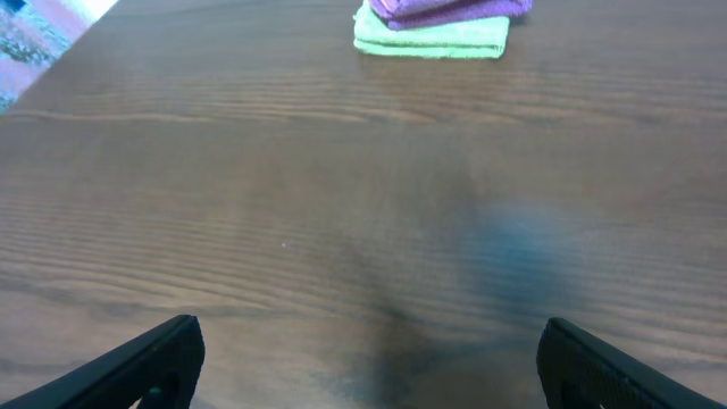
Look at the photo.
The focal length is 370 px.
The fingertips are one hundred thirty-six millimetres off the tabletop.
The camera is two hundred thirty-two millimetres above the tabletop.
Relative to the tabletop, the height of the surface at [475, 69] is zero millimetres.
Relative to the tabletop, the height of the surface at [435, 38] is nineteen millimetres.
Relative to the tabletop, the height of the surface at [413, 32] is twenty-four millimetres.
